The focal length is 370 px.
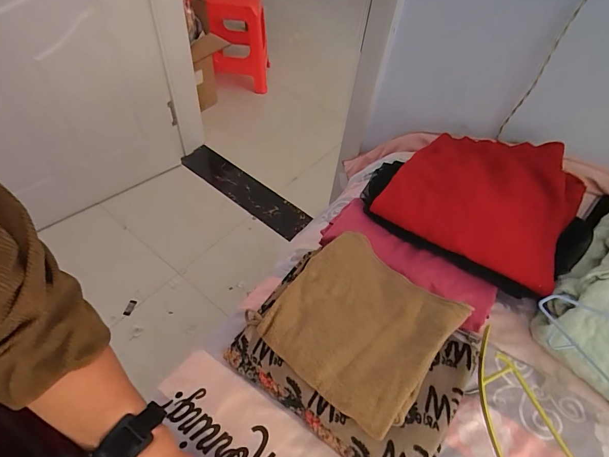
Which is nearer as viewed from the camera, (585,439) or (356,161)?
(585,439)

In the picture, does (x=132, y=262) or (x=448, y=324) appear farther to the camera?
(x=132, y=262)

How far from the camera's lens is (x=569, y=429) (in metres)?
0.48

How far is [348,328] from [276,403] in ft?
0.47

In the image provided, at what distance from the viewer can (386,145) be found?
0.87m

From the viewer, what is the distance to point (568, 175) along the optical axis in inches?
24.54

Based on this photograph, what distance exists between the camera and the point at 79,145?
140.1cm

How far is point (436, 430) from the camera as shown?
1.358 feet

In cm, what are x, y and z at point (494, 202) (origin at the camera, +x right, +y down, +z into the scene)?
(30.9, -4.3, 59.4)

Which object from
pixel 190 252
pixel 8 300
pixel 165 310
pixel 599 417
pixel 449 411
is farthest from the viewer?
pixel 190 252

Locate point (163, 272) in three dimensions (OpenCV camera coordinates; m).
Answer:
(-0.534, 0.167, 1.383)

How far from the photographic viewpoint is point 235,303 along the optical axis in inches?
53.13

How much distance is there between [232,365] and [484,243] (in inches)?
16.46

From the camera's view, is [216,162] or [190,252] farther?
[216,162]

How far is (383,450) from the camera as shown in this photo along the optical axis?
40.3cm

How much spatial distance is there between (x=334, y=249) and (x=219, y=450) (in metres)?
0.29

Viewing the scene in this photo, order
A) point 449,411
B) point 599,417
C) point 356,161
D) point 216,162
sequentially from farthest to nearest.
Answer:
point 216,162, point 356,161, point 599,417, point 449,411

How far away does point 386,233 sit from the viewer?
24.28 inches

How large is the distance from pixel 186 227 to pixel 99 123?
1.705 feet

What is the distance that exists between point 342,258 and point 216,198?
1153mm

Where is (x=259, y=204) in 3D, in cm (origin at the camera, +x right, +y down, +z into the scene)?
(-19.5, -10.5, 157.9)

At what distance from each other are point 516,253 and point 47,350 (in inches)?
24.24

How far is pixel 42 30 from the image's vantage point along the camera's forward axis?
3.984 feet
